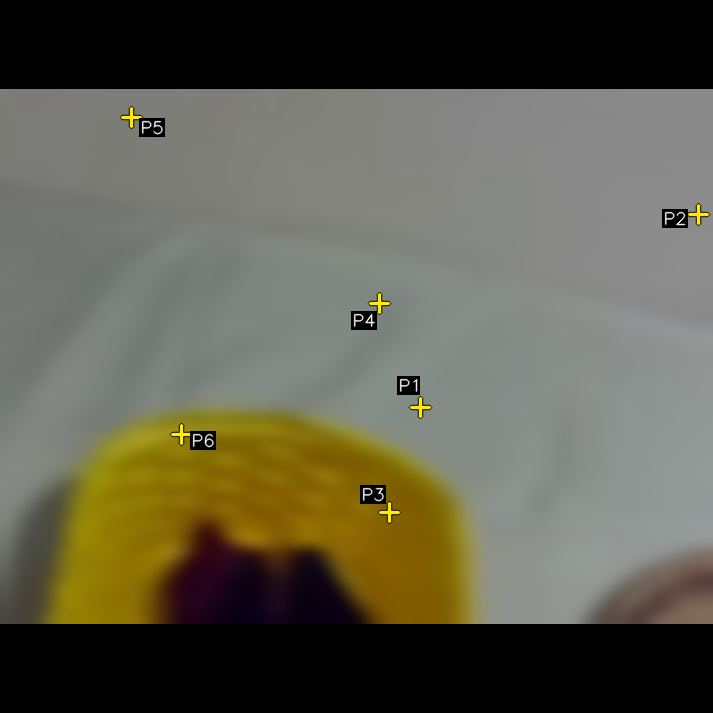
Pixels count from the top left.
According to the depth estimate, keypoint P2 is 0.591 metres from the camera.
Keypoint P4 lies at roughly 0.617 metres from the camera.
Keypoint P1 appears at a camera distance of 0.559 metres.
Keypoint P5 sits 0.586 metres from the camera.
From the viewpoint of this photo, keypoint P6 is 0.395 metres away.
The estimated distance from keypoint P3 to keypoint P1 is 0.154 metres.
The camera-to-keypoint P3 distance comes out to 0.415 metres.
